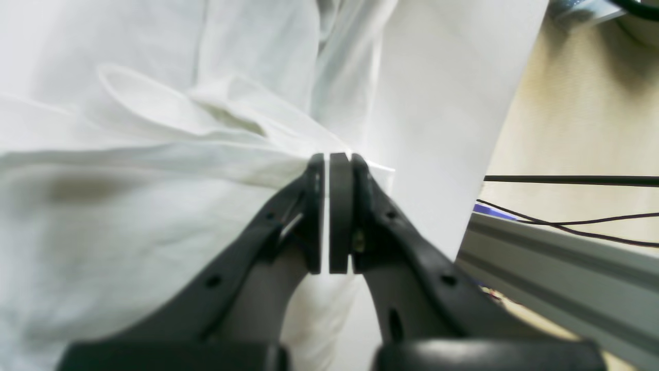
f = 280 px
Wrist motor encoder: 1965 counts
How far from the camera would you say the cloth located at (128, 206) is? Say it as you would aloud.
Fifteen centimetres.
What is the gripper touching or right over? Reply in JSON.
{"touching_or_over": "white cloth"}
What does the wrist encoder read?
1965 counts
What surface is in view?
A plain white tabletop is in view, with a light tan floor beyond its edge.
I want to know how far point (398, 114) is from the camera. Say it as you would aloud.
Seventeen centimetres.
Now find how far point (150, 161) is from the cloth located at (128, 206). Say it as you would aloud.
Three centimetres.
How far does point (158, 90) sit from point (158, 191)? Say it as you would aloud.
Five centimetres.
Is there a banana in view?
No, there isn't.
